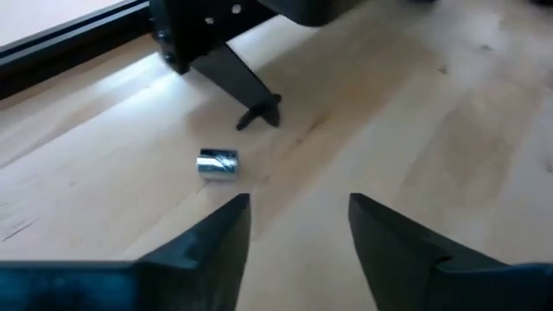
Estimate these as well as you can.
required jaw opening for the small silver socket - 2.2 cm
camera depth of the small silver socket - 14.8 cm
